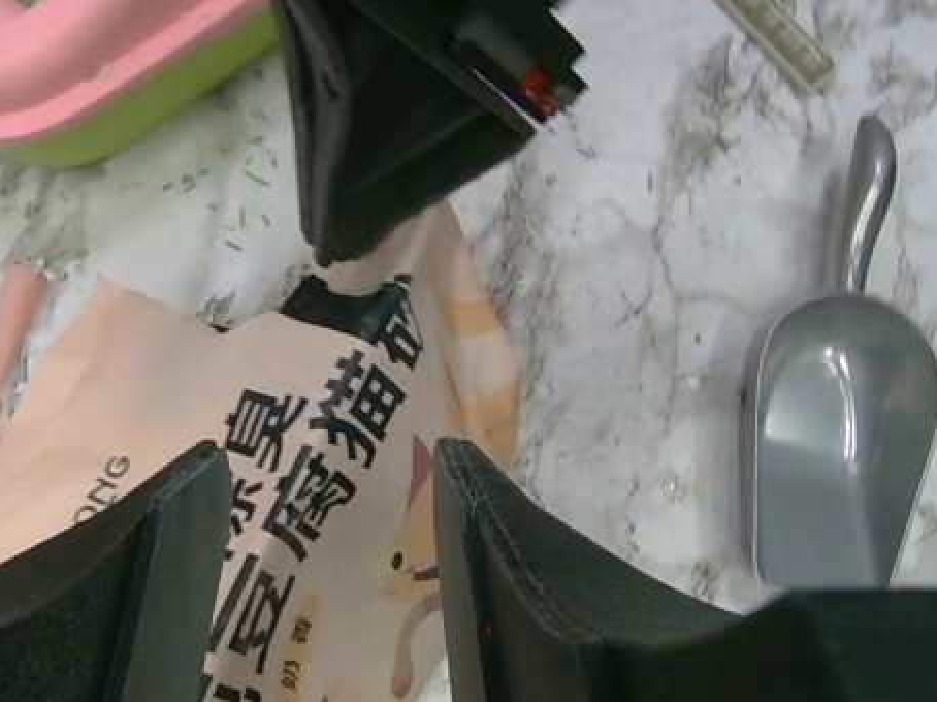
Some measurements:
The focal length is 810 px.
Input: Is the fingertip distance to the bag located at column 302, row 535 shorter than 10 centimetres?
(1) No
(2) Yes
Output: 2
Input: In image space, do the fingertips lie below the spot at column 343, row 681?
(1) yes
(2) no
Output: 2
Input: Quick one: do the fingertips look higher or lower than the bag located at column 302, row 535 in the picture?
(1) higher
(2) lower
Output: 1
